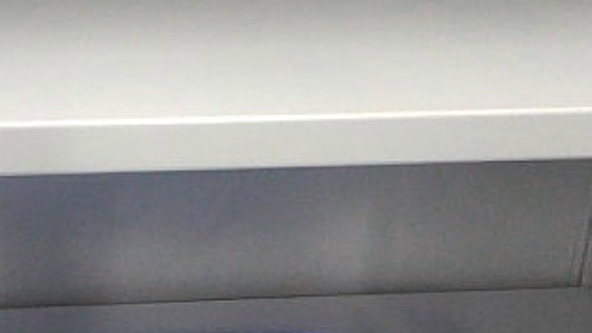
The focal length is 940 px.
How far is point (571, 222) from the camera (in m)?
0.77
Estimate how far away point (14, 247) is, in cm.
74.0
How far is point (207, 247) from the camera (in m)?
0.76
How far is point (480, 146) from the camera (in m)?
0.33
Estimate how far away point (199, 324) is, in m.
0.73
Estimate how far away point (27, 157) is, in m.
0.32
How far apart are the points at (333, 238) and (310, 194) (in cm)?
4.4
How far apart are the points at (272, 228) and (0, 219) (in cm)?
21.3
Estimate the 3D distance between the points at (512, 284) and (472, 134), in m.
0.49
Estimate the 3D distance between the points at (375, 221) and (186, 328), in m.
0.17
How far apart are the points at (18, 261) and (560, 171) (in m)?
0.44
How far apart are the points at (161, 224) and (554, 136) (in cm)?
43.7
